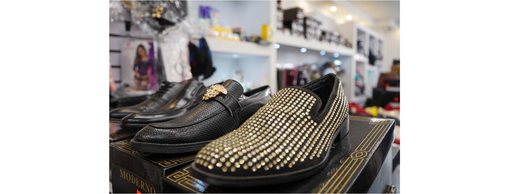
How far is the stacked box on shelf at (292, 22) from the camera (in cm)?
267.0
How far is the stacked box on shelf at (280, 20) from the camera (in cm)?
234.4
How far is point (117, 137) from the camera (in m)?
0.625
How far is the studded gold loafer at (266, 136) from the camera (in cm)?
31.6
